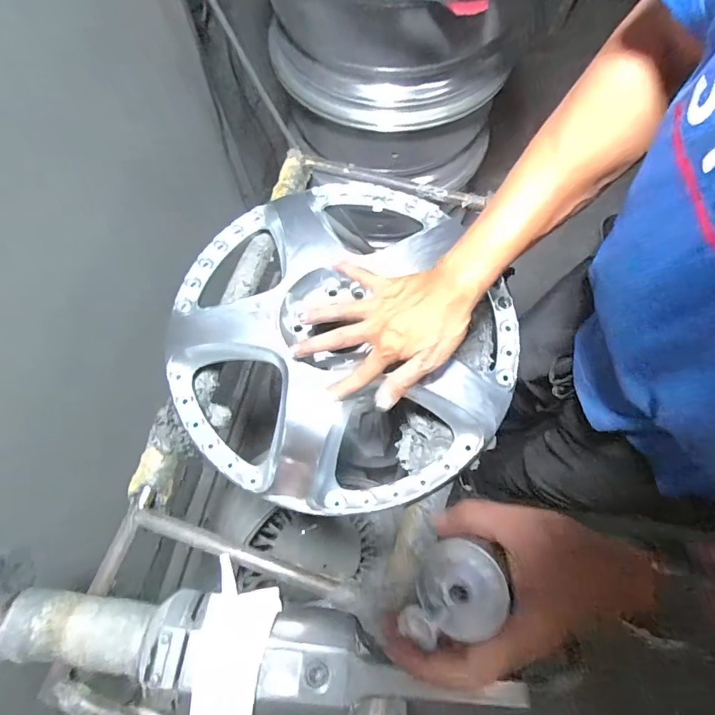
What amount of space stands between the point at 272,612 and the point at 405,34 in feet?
2.640

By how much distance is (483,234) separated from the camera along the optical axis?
0.385m

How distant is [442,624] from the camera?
0.255m

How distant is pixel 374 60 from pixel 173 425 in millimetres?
647

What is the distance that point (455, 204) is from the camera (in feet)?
2.127

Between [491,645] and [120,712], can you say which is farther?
[120,712]

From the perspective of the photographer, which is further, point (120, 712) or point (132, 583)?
point (132, 583)

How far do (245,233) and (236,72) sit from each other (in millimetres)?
601

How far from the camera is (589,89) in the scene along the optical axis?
34.2 centimetres

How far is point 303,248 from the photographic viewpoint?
53.5cm

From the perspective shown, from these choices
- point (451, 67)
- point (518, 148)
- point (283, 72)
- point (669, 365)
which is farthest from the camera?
point (518, 148)

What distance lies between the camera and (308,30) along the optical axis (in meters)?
0.694

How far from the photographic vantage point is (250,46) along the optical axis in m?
0.891

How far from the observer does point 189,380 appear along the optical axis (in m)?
0.515

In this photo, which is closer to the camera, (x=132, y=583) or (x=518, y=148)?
(x=132, y=583)

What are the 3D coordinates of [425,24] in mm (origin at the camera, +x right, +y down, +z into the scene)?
(104, -511, 651)

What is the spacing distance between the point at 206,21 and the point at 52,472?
35.99 inches

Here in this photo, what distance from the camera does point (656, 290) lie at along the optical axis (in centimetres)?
29.1

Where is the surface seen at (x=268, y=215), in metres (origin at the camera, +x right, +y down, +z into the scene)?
(-0.123, -0.197, 0.589)

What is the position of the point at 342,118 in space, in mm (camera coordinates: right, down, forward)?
(-29, -448, 795)

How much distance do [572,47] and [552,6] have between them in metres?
0.255

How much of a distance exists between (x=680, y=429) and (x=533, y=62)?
1745mm

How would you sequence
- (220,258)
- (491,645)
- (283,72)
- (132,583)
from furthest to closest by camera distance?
1. (132,583)
2. (283,72)
3. (220,258)
4. (491,645)
